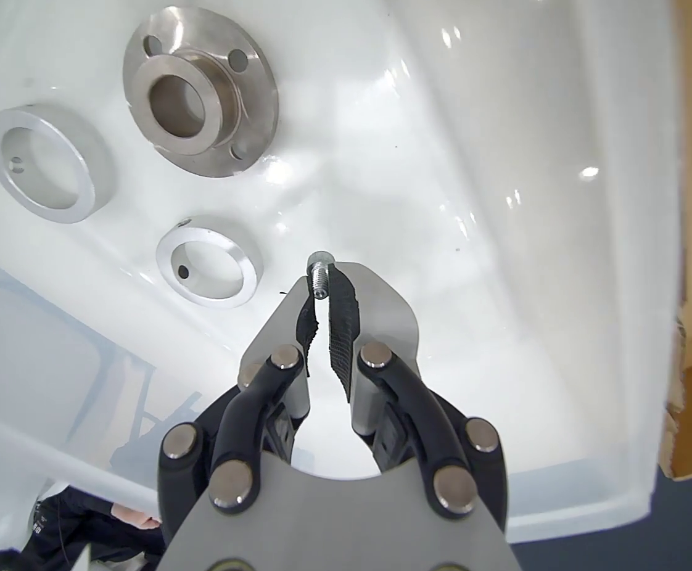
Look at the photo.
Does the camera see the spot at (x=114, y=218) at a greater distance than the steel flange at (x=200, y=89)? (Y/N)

Y.

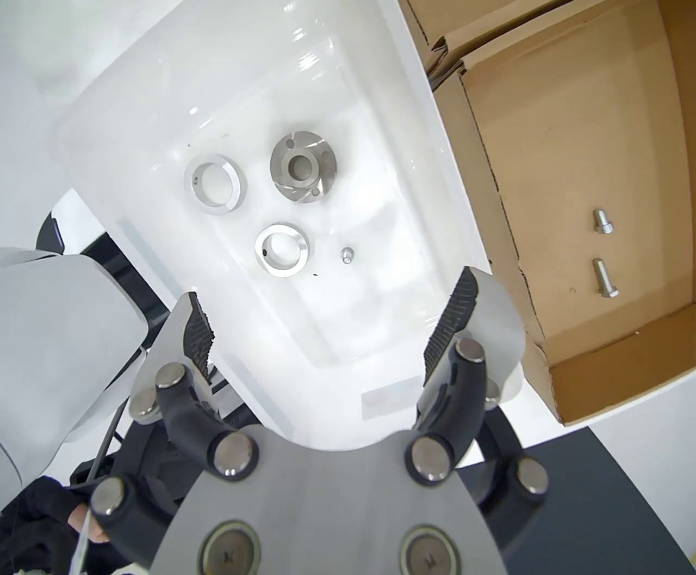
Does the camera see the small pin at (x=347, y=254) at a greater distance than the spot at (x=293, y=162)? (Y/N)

Y.

